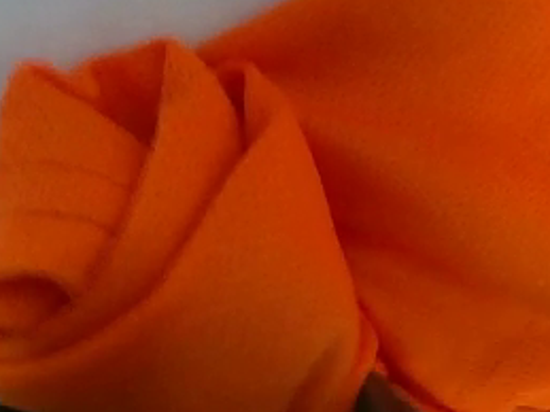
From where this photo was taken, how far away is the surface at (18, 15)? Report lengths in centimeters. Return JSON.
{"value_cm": 11.0}
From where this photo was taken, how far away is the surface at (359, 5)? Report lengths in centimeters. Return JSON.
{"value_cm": 11.9}
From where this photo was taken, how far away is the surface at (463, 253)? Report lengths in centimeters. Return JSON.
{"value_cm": 13.8}
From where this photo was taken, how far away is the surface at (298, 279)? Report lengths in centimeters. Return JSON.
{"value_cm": 11.3}
